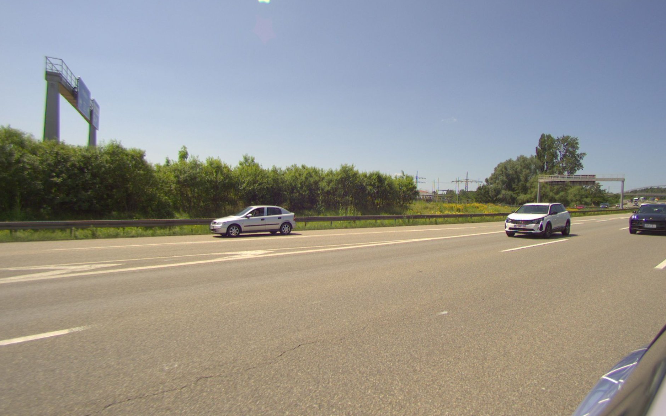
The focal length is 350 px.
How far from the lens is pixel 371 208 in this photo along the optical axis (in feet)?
106

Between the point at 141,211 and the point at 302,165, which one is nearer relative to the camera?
the point at 141,211

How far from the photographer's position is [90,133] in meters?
39.3

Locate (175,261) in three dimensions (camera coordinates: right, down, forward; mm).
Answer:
(-4047, 1327, 9056)

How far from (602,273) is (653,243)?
921cm

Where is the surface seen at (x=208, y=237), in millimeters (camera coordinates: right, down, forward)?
(-5594, 1281, 15828)

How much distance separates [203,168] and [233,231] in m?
8.28

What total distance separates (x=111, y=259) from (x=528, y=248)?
13.1 m

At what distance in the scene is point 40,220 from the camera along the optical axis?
1802cm

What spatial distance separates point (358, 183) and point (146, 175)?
52.3 feet

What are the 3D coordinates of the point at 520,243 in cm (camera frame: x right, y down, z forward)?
(727, 131, 1380)

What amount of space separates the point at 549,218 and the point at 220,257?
47.6 ft

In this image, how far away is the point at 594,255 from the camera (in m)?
10.6

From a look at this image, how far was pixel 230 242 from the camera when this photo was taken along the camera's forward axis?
531 inches

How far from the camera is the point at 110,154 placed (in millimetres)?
19283

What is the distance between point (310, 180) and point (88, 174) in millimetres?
14476

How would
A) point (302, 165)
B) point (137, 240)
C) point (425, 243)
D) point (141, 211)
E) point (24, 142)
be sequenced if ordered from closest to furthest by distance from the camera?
point (425, 243) → point (137, 240) → point (24, 142) → point (141, 211) → point (302, 165)

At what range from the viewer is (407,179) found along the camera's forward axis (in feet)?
118

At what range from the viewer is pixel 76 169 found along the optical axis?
1989cm

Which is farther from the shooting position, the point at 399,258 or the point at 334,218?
the point at 334,218

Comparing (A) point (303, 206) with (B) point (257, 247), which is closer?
(B) point (257, 247)

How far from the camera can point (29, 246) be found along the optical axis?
1216 centimetres

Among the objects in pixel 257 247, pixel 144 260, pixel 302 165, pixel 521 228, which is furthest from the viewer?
pixel 302 165
